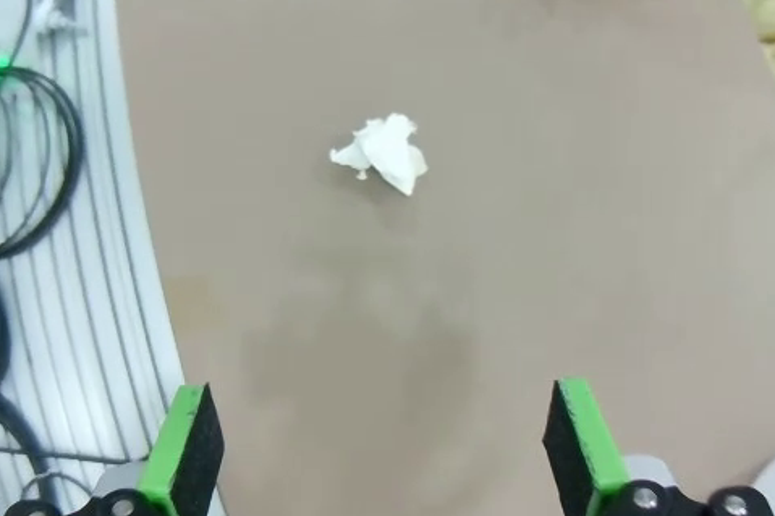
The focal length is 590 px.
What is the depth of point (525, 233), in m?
0.449
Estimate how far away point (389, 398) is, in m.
0.425
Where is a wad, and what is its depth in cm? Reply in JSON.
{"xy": [382, 152], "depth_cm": 41.1}
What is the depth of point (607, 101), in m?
0.470
